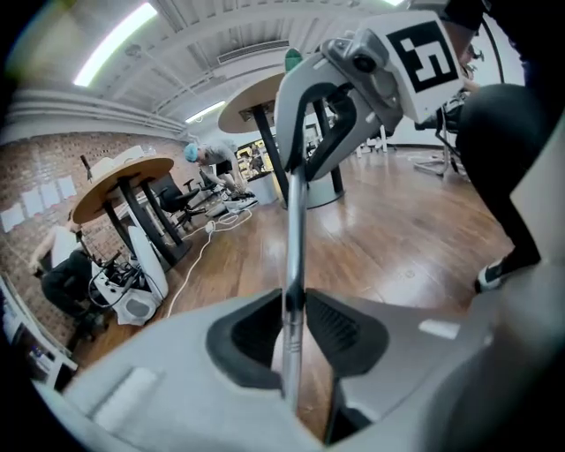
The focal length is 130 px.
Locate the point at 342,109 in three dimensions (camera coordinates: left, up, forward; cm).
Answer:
(-5.6, 11.7, 10.4)

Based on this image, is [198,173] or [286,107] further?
[198,173]

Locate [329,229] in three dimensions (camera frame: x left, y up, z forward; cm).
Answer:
(-20.7, -2.3, 62.9)

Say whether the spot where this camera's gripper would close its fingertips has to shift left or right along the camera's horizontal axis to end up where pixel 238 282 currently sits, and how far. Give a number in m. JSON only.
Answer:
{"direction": "left", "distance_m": 0.205}

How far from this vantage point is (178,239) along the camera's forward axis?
3.575 ft

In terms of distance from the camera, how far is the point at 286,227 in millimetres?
788

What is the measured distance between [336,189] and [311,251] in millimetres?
636

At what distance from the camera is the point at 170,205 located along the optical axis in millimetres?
1481

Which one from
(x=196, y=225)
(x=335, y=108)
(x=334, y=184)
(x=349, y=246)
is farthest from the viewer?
(x=196, y=225)

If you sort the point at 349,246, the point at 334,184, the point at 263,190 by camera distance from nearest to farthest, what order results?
the point at 349,246 → the point at 334,184 → the point at 263,190

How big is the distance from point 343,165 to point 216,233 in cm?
198.8

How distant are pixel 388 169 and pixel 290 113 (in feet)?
5.460

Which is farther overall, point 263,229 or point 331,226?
point 263,229

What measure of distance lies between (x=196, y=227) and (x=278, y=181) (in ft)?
4.002

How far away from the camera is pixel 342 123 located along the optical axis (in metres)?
0.109

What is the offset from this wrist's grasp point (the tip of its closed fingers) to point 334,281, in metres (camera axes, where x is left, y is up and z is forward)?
(-0.141, -0.124, 0.280)

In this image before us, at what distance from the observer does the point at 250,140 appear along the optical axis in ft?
13.266

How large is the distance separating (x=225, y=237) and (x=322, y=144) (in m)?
0.944

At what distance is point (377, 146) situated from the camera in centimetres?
240.7

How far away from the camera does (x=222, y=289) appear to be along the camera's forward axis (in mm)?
488

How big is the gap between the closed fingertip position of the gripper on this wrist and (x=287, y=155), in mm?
118

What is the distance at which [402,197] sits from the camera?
655 millimetres

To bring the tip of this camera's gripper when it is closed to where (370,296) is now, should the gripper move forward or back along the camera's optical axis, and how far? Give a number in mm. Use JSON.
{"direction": "forward", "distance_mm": 195}

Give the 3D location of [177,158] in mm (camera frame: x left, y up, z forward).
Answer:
(3162, 1923, 2935)

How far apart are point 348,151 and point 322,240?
0.498 m

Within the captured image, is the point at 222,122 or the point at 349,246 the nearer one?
the point at 349,246

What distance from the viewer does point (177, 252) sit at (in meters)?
0.951
